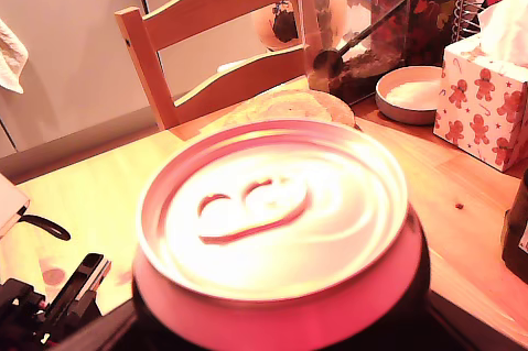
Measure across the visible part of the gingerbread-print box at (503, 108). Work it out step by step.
Real size ≈ 12.3 cm
Endpoints: (496, 167), (510, 63)
Size in pixels = sqrt((510 - 496)^2 + (167 - 63)^2) = 105 px
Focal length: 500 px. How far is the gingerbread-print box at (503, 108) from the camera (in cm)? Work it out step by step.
Distance = focal length * real size / size in pixels = 500 * 12.3 / 105 = 58.6 cm
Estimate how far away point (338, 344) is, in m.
0.09
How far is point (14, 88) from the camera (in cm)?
166.3
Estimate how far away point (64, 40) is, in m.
1.68
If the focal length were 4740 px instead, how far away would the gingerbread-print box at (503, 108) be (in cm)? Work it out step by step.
Distance = focal length * real size / size in pixels = 4740 * 12.3 / 105 = 555.3 cm
